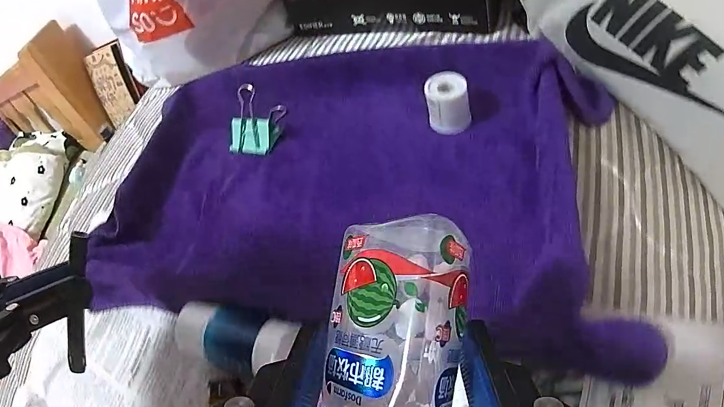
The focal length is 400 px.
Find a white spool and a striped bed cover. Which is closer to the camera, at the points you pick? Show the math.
White spool: pixel (444, 89), depth ≈ 25.9 cm
Striped bed cover: pixel (662, 247), depth ≈ 19.7 cm
Compare the depths: 19.7 < 25.9
Closer: striped bed cover
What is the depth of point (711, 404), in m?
0.139
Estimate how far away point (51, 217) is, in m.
0.803
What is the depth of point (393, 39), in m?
0.359
